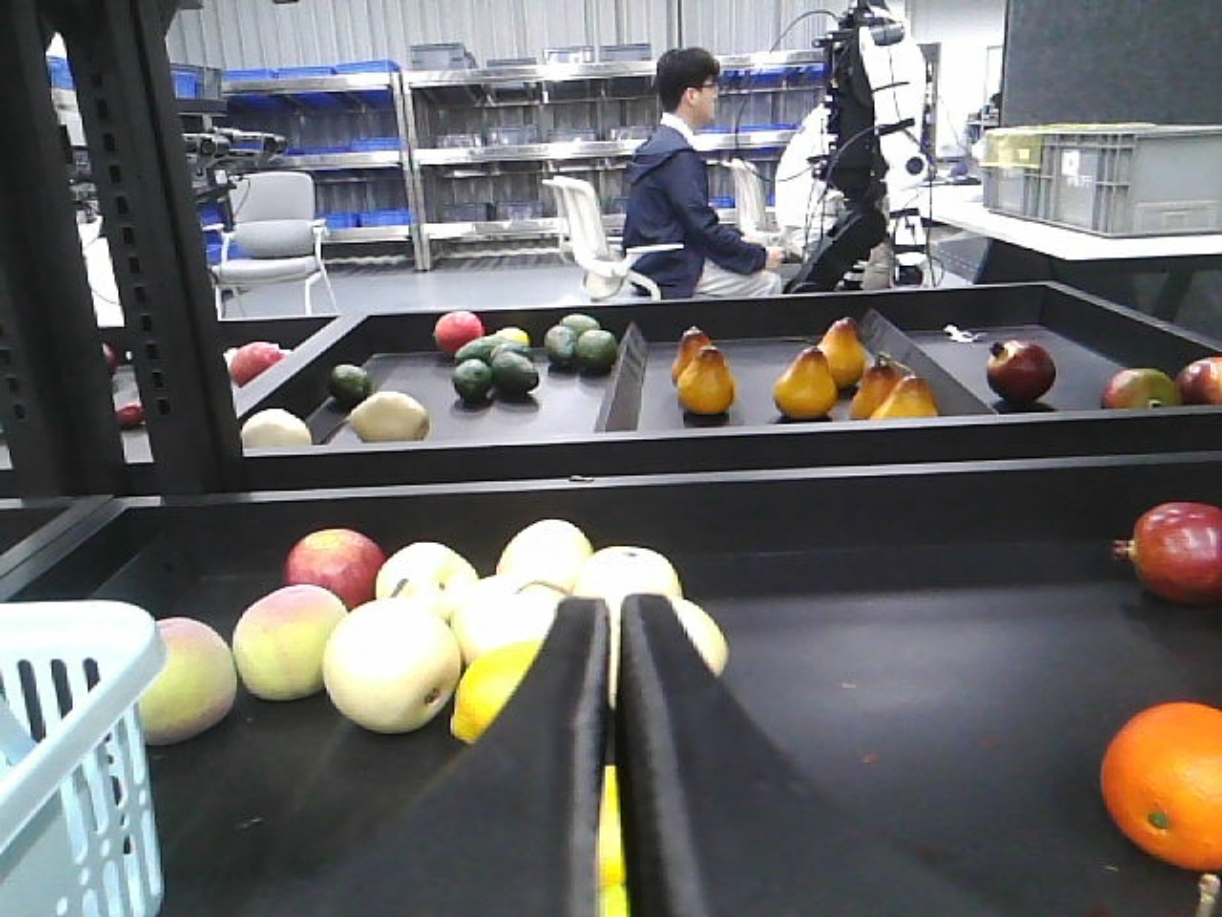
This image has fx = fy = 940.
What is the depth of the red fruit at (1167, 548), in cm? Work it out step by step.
Physical span: about 7.1 cm
Edges: (1167, 503), (1167, 598)
Apparent span = 598 - 503 = 95 px
Depth = focal length * physical span / apparent span = 940 * 7.1 / 95 = 70.3 cm
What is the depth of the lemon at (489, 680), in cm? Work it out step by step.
Physical span: about 6.5 cm
Edges: (453, 732), (517, 642)
Apparent span = sqrt((517 - 453)^2 + (732 - 642)^2) = 110 px
Depth = focal length * physical span / apparent span = 940 * 6.5 / 110 = 55.5 cm
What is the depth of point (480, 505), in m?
0.83
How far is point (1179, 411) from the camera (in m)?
0.91
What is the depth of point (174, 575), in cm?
83.2
